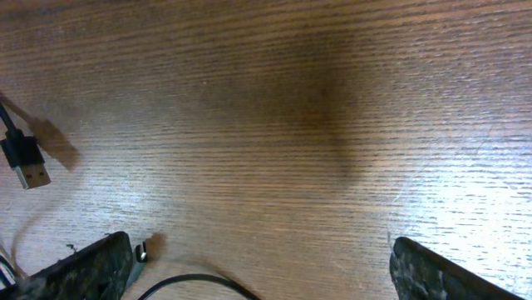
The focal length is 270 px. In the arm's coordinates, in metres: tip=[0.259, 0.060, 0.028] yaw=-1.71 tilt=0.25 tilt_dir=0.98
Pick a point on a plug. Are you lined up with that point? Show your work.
Plug: at (19, 145)
Going straight down, the gripper lands at: (282, 195)
Offset right in the image ≈ -0.148 m
Offset up in the image ≈ 0.018 m
Image right, in the arm's axes = (cos(yaw), sin(yaw)) = (cos(-1.71), sin(-1.71)) = (-0.139, -0.990)
Image up, in the arm's axes = (-sin(yaw), cos(yaw)) = (0.990, -0.139)
Move = offset right · image right + offset up · image up = -0.148 · (-0.139, -0.990) + 0.018 · (0.990, -0.139) = (0.038, 0.144) m
Goal = tip + move = (0.259, 0.060) + (0.038, 0.144) = (0.297, 0.204) m
Length of the move = √(0.038² + 0.144²) = 0.149 m
Lined up (within 0.02 m)? 0.149 ≥ 0.02, so no
